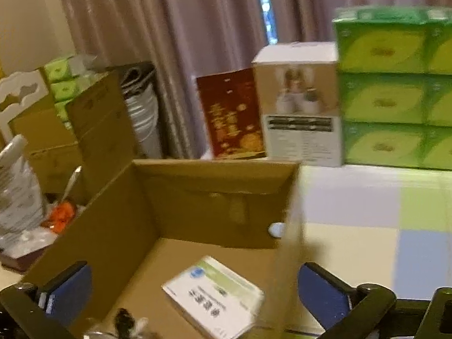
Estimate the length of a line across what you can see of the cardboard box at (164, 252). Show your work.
Real size ≈ 19.7 cm
Opposite edges: (159, 335), (170, 160)
Apparent size = √((170 - 159)² + (335 - 160)²) = 175 px
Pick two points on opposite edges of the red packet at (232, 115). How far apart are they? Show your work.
Real size ≈ 8.9 cm
Opposite edges: (205, 121), (258, 111)
Apparent size = √((258 - 205)² + (121 - 111)²) = 54 px
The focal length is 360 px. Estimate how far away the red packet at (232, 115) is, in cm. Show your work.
Depth = focal length · real size / apparent size = 360 · 8.9 / 54 = 59.3 cm
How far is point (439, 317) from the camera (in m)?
0.065
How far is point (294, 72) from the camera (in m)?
0.495
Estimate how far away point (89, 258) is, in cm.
37.1
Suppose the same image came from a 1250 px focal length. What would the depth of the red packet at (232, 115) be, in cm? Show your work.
Depth = focal length · real size / apparent size = 1250 · 8.9 / 54 = 206.0 cm
